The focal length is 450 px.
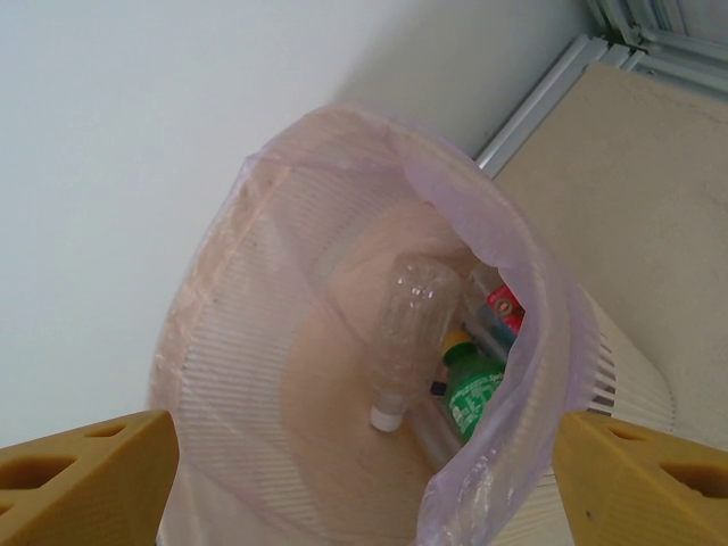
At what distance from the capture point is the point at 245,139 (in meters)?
0.48

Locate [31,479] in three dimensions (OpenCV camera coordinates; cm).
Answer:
(-5.4, 3.4, 7.3)

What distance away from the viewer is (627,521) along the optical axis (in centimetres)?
7.0

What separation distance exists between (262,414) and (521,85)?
513 mm

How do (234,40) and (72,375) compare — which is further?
(72,375)

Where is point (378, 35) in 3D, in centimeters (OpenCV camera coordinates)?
(1.8, -24.8, 47.1)

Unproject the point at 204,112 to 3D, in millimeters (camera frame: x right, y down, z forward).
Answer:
(-158, -159, 448)

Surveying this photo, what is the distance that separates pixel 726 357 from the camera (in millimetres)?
333

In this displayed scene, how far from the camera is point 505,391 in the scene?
128mm

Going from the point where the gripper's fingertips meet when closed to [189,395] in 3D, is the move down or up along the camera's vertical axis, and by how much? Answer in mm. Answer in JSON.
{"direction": "down", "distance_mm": 56}

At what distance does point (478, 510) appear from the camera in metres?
0.13

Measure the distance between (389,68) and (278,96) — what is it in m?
0.13

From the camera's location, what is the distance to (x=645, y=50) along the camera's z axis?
478 mm

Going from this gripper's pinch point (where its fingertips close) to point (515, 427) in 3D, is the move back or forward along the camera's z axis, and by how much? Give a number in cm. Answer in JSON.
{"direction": "forward", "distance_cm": 3.2}

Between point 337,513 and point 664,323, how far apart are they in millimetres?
301

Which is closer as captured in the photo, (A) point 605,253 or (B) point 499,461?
(B) point 499,461

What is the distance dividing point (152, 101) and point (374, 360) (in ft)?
1.05

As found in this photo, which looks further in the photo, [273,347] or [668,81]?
[668,81]

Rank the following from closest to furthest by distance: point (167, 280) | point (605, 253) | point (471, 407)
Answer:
point (471, 407), point (605, 253), point (167, 280)

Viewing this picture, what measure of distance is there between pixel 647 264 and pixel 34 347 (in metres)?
0.67

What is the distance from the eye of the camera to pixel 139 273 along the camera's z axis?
529 millimetres

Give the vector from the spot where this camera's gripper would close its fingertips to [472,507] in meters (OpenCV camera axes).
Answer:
(0.031, 0.034, 0.033)

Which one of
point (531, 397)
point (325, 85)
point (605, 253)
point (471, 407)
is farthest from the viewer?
point (325, 85)

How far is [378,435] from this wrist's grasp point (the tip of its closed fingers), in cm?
34.3

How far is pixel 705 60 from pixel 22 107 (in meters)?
0.64

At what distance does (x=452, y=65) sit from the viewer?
0.53m

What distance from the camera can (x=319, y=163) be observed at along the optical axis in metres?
0.29
